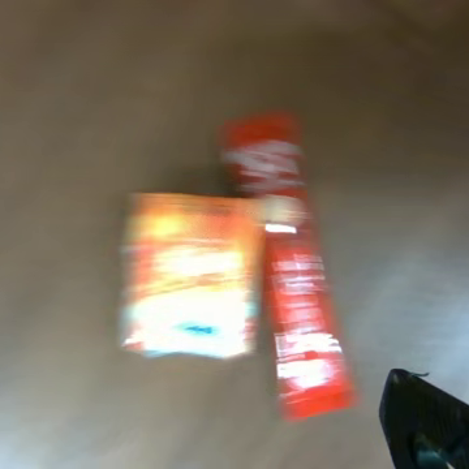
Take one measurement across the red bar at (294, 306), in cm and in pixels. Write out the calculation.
True span ≈ 16.1 cm
Edges: (254, 116), (318, 414)
Span in pixels = √((318 - 254)² + (414 - 116)²) = 305 px
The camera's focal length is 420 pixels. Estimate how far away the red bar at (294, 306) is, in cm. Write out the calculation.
Distance from the camera = focal length · true span / span in pixels = 420 · 16.1 / 305 = 22.2 cm
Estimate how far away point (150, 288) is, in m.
0.192
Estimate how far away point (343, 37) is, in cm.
23.5
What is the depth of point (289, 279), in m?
0.215
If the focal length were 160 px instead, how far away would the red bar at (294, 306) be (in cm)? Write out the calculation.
Distance from the camera = focal length · true span / span in pixels = 160 · 16.1 / 305 = 8.4 cm
